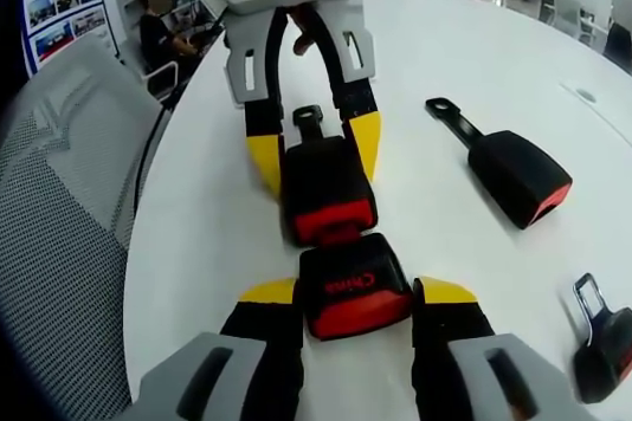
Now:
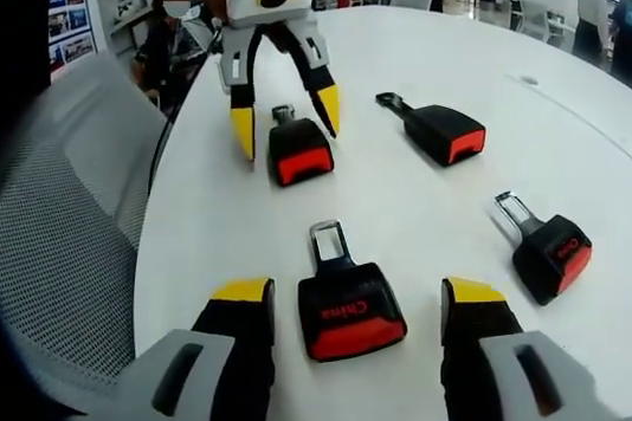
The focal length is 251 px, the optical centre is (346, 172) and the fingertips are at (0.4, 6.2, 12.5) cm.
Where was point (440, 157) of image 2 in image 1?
[517, 216]
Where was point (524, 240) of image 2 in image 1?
[593, 339]
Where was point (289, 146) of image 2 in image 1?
[313, 194]
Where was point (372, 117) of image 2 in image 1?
[422, 131]
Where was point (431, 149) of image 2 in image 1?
[504, 199]
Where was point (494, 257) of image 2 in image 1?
[555, 348]
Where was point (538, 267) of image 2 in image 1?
[596, 368]
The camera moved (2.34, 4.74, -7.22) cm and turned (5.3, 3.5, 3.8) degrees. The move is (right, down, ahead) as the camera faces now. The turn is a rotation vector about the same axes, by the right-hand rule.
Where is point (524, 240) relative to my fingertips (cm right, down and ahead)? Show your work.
Match in image 1: (593, 339)
Lens distortion: too large to triangulate
Estimated depth ≈ 13.1 cm
Right of the camera ≈ 11.8 cm
Down from the camera ≈ 4.6 cm
Offset = (right, down, depth) − fingertips = (11.8, 4.6, 13.1) − (0.4, 6.2, 12.5) = (11.4, -1.6, 0.6) cm
Between the fingers? no
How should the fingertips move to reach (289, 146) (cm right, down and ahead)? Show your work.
Match in image 1: (313, 194)
Lens distortion: small
Corrected for the turn = (313, 194) rotated by (-5.3, -3.5, -3.8) degrees = (299, 221)
Shift in y = 221 − 146 = 75 px
Pixels from centre = 221 − 172 = 49 px
Depth = (focal length × move down − pixels from centre × move ahead) / shift = (251 × 4.74 − 49 × (-7.22)) / 75 = (1189.74 − (-353.78)) / 75 = 1543.52 / 75 = 20.6 cm
Right of the camera ≈ -4.8 cm
Down from the camera ≈ -2.2 cm
Offset = (right, down, depth) − fingertips = (-4.8, -2.2, 20.6) − (0.4, 6.2, 12.5) = (-5.2, -8.4, 8.1) cm
Between the fingers? no
